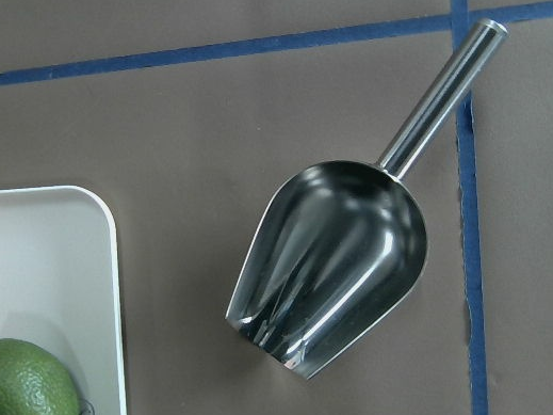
Seen from the camera, pixel x=69, y=355 lies at a depth of 35.8 centimeters.
The straight-line distance between pixel x=265, y=411 and pixel x=136, y=212 is 16.9 centimeters.
The distance separating pixel x=22, y=392 and pixel x=481, y=397 is roughly 30.0 centimeters.
Seen from the camera, pixel x=51, y=80 lies at a depth of 36.3 centimeters.
As the crow flies, pixel x=298, y=156 to pixel x=51, y=80 is 19.5 centimeters.
